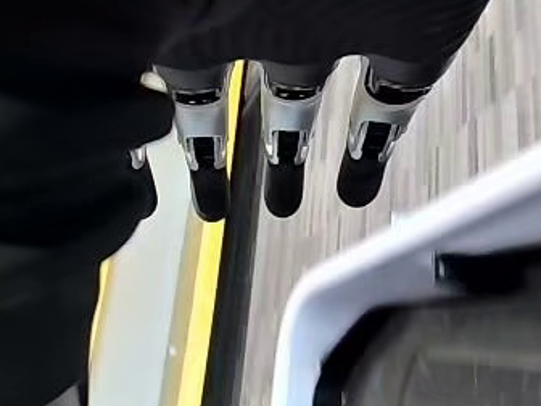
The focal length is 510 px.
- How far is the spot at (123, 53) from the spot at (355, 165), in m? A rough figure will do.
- 0.12 meters
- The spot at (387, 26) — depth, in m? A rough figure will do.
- 0.09 meters
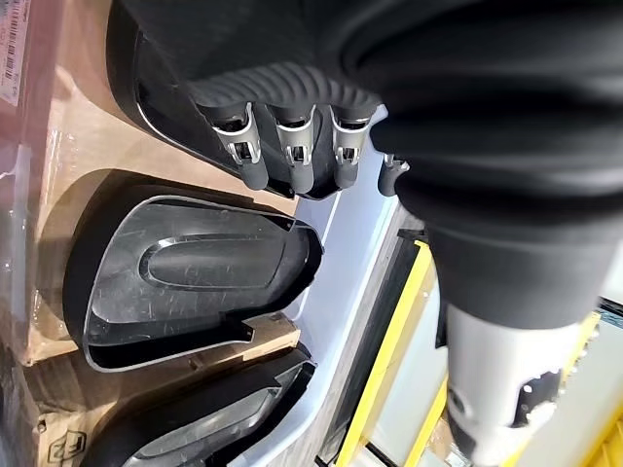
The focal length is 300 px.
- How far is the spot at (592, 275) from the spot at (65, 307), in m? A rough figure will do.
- 0.30 meters
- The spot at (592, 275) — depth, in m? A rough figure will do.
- 0.05 meters
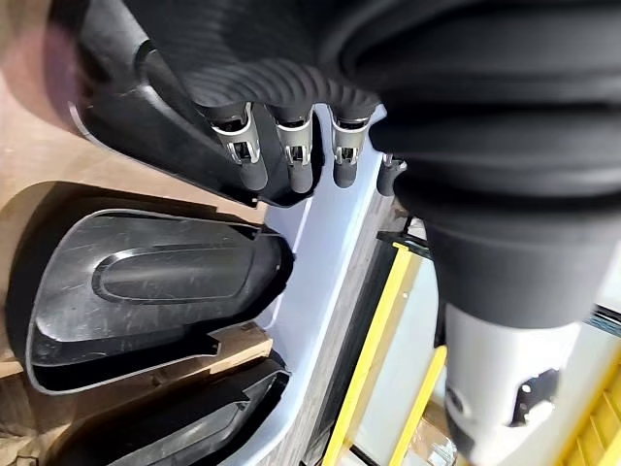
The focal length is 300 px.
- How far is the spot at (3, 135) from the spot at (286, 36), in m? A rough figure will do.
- 0.23 meters
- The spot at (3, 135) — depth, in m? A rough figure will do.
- 0.19 meters
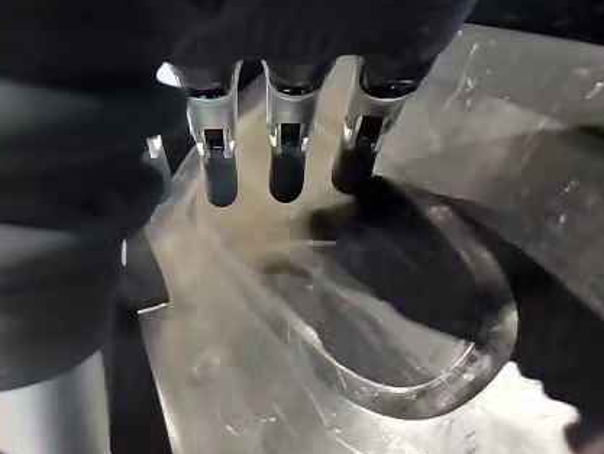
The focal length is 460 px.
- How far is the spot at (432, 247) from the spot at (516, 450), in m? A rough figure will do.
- 0.07 meters
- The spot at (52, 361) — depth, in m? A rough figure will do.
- 0.06 meters
